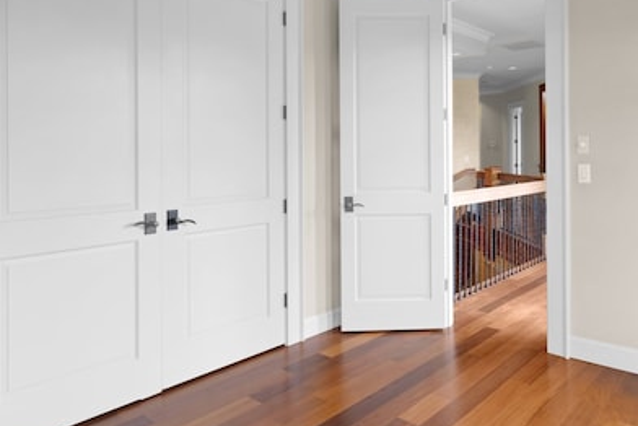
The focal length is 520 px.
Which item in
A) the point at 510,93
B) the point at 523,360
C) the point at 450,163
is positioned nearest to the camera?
the point at 523,360

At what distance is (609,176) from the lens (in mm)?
2836

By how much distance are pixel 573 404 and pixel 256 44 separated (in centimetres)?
267

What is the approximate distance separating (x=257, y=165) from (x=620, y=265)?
2.23 meters

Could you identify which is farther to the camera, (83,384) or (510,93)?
(510,93)

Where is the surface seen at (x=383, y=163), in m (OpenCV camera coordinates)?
(0.46, -0.36, 3.64)

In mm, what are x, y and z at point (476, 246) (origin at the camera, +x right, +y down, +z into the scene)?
(1538, 320, 4992)

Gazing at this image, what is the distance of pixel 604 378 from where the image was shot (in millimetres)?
2824

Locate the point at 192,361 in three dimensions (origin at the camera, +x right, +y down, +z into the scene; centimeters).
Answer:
(-69, 82, 311)

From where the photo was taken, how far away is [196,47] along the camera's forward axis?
294 centimetres

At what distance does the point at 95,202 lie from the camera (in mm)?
2641

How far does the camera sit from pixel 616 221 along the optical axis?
112 inches

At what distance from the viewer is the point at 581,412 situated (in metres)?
2.48

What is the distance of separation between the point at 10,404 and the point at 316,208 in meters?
1.96

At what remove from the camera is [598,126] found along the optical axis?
2844mm

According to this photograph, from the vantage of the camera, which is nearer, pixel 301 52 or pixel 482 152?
pixel 301 52

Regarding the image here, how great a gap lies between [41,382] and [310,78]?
2248 millimetres

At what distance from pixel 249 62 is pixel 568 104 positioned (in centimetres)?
195

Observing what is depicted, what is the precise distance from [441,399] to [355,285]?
1.21m

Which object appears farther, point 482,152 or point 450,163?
point 482,152

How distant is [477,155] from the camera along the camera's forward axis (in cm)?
976

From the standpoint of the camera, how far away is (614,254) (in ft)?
9.43

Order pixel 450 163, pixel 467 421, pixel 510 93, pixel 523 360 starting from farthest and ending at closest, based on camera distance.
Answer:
1. pixel 510 93
2. pixel 450 163
3. pixel 523 360
4. pixel 467 421
